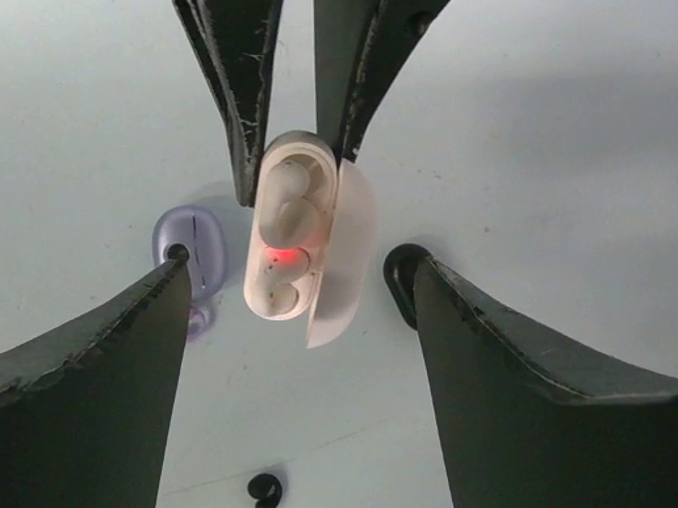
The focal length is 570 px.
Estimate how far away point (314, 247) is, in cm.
17.4
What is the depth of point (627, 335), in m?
0.46
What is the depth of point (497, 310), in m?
0.11
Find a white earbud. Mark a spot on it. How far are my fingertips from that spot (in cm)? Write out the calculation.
Where the fingertips would meet: at (302, 272), depth ~ 14.9 cm
White earbud: at (289, 214), depth ~ 17.2 cm
Forward = object depth - fingertip depth = 17.2 - 14.9 = 2.3 cm
Right of the fingertips ~ -0.4 cm
Down from the fingertips ~ -1.5 cm
Total distance = sqrt(forward**2 + right**2 + down**2) = sqrt(2.3**2 + (-0.4)**2 + (-1.5)**2) = 2.8 cm
